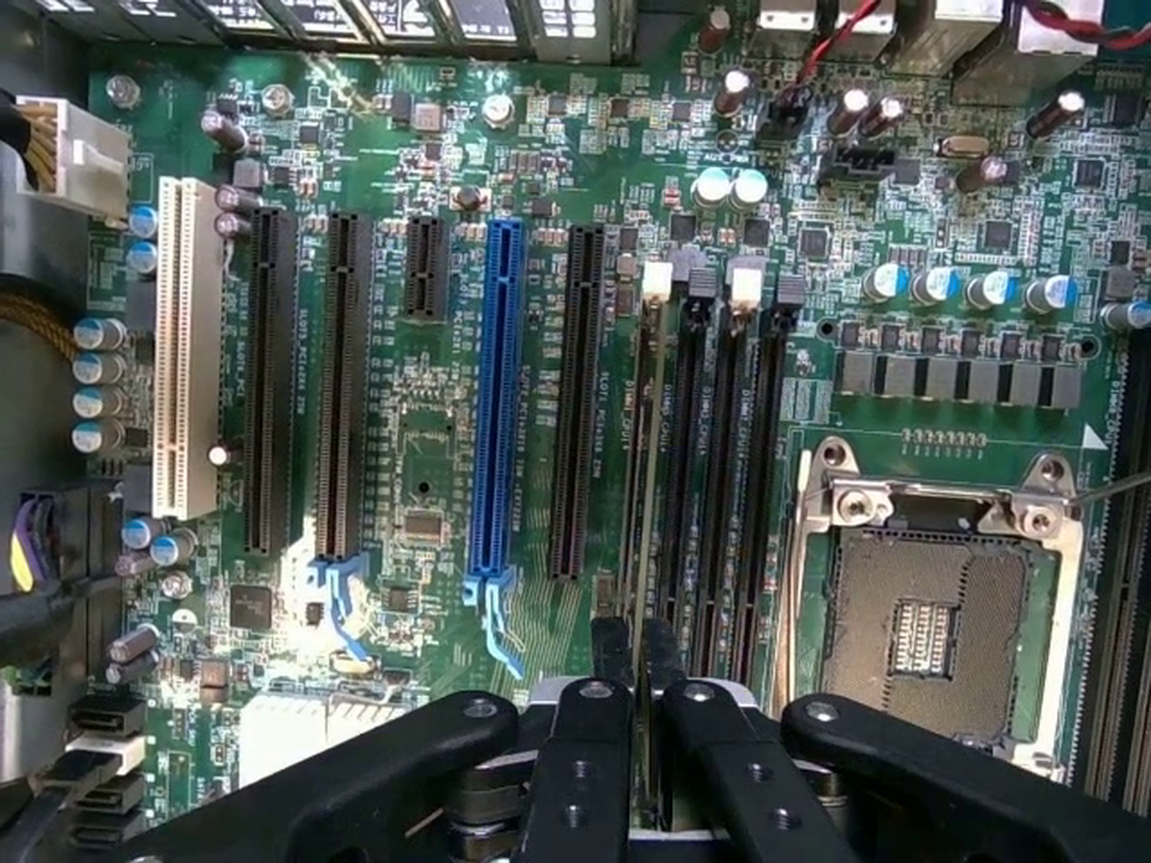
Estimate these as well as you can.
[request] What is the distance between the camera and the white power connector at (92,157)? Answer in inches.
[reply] 6.7 in.
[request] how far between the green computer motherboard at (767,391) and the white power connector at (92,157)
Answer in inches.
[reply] 6.9 in.
